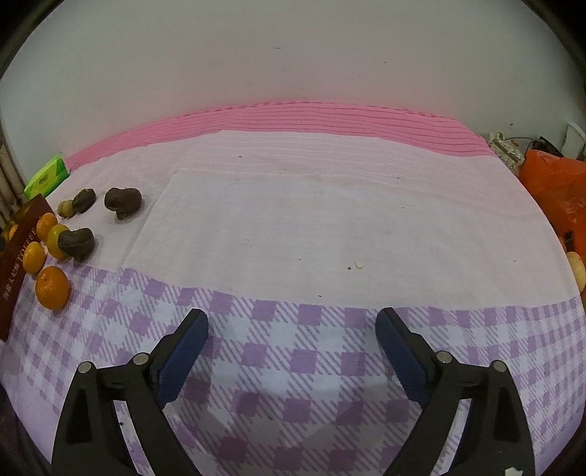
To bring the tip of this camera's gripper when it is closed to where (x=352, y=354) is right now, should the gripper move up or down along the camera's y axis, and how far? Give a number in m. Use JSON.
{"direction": "down", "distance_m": 0.018}

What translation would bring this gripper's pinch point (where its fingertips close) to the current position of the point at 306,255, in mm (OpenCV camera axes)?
(8, -32, 18)

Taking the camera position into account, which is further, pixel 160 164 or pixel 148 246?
pixel 160 164

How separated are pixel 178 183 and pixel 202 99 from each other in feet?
1.005

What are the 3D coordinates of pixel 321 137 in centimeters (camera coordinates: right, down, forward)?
(3.8, -14.4, 26.5)

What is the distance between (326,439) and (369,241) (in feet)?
0.419

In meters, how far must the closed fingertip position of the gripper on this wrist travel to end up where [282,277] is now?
0.022

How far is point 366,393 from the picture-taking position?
91 millimetres

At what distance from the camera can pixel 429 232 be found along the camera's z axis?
15.7 cm

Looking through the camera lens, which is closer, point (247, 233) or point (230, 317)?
point (230, 317)

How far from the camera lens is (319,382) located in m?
0.097

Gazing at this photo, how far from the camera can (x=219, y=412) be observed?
8.6cm

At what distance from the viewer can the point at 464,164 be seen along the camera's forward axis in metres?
0.242

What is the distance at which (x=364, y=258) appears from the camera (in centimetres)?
14.4

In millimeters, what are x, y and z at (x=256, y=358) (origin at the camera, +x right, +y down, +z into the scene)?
(-18, 56, 106)

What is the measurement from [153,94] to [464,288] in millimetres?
624

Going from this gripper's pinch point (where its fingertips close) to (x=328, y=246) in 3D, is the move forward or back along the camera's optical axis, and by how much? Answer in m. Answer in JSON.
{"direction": "forward", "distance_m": 0.022}

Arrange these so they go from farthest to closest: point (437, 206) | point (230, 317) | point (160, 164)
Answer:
point (160, 164)
point (437, 206)
point (230, 317)

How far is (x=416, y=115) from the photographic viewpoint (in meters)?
0.324

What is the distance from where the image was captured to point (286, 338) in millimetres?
113

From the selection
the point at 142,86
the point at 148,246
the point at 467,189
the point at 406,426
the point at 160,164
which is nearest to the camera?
the point at 406,426

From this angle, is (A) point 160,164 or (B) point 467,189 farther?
(A) point 160,164

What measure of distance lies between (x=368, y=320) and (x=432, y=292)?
51mm

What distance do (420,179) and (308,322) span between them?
0.634ft

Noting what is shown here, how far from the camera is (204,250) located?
0.152m

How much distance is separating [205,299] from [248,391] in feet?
0.200

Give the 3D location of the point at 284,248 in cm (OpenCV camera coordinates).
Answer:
(-0.5, 0.0, 15.1)
